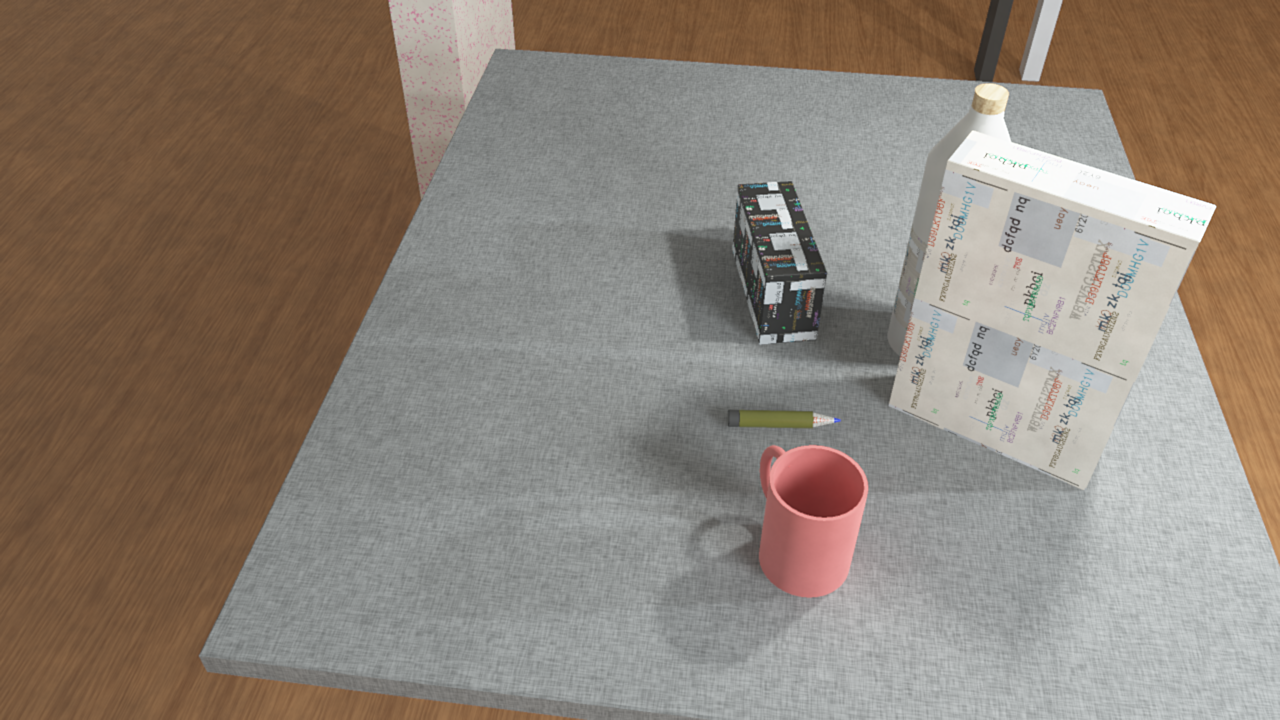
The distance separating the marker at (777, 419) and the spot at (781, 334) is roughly 13.3 cm.
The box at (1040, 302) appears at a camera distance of 93.6 cm.
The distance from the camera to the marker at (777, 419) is 107.8 cm.
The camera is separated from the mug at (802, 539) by 88.7 cm.
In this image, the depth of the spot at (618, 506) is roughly 101.5 cm.
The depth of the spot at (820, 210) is 137.1 cm.
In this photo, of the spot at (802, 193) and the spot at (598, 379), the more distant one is the spot at (802, 193).
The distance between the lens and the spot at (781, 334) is 117.5 cm.
